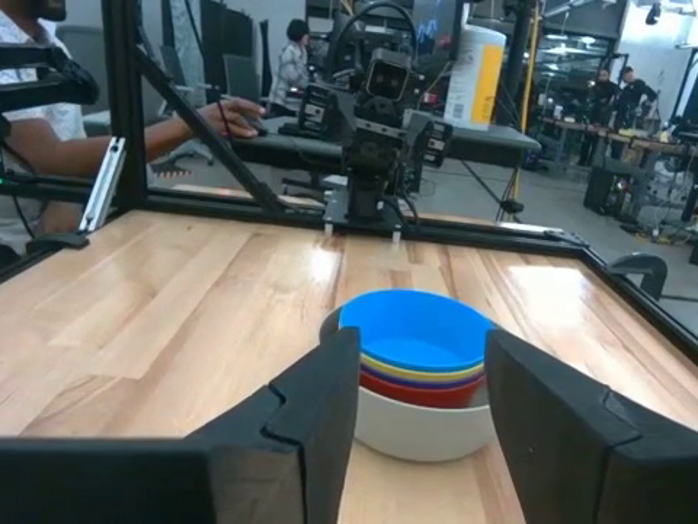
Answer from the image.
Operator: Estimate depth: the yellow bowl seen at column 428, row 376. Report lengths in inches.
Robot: About 12.1 in.
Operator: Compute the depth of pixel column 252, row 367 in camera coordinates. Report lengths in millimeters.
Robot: I'd say 407 mm.
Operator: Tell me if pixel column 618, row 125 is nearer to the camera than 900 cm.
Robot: yes
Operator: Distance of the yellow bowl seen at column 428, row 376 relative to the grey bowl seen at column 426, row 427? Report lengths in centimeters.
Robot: They're about 3.4 cm apart.
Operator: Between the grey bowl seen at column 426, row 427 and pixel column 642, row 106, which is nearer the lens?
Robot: The grey bowl seen at column 426, row 427 sits closer.
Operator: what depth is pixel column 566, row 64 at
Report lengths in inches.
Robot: 194.3 in.
